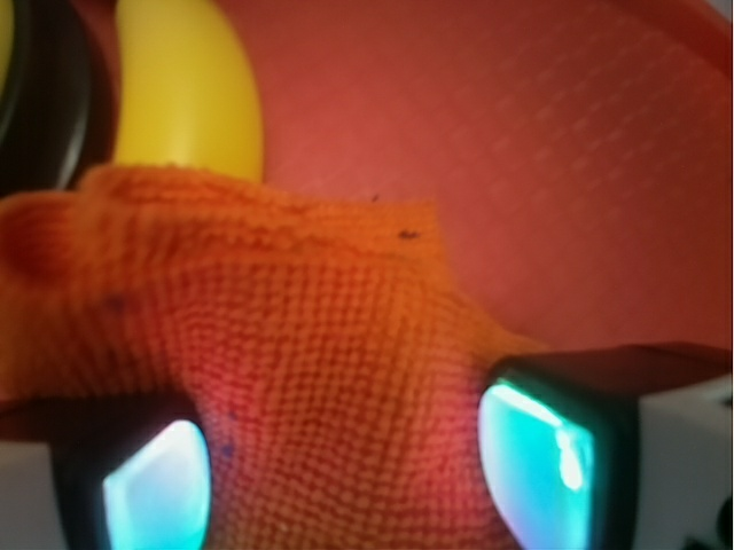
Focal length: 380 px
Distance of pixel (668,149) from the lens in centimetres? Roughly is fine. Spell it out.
Twelve centimetres
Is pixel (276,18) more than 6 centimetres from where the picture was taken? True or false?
True
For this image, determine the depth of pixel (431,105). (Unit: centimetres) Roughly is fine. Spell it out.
Ten centimetres
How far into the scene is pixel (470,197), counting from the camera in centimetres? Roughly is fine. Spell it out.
Eleven centimetres
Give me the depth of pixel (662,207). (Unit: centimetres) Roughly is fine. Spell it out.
Twelve centimetres
